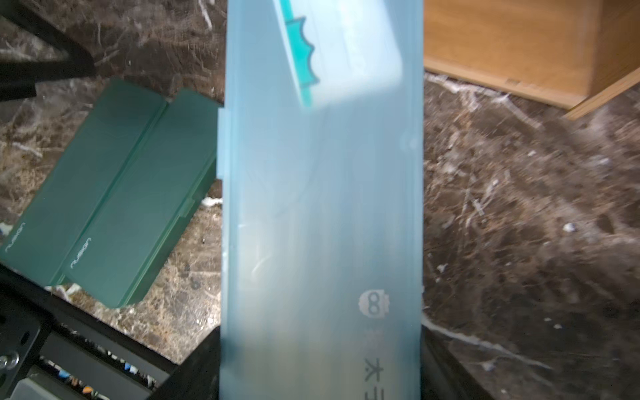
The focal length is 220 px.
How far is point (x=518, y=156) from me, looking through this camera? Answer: 20.7 cm
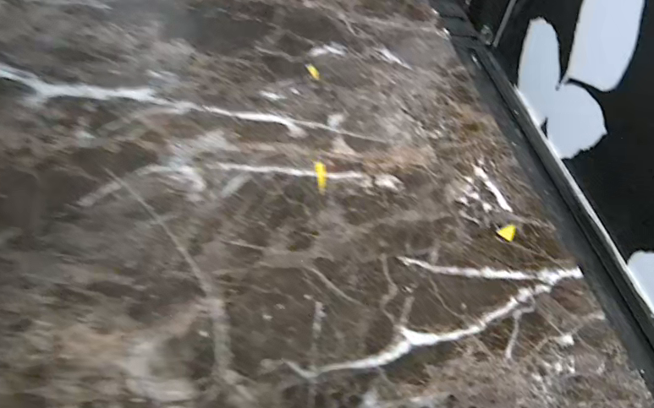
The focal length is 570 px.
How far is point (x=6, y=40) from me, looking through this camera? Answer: 36.1 cm
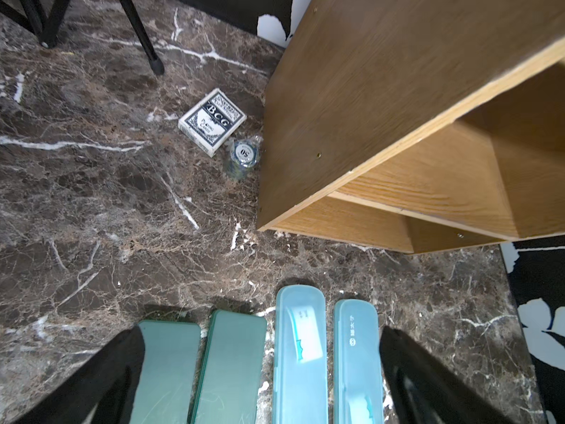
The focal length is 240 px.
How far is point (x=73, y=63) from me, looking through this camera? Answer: 30.7 cm
